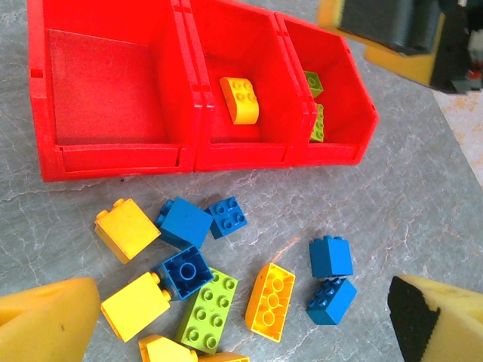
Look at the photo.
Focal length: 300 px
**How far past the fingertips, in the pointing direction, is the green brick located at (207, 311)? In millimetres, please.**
It's 107 millimetres.

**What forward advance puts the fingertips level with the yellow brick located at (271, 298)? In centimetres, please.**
13.9 centimetres ahead.

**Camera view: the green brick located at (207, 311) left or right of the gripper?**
Left, as far as I can tell.

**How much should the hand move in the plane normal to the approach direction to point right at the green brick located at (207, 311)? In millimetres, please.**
Move 28 millimetres left and 134 millimetres down.

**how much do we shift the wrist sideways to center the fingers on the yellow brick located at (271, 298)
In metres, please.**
Roughly 0.029 metres right.

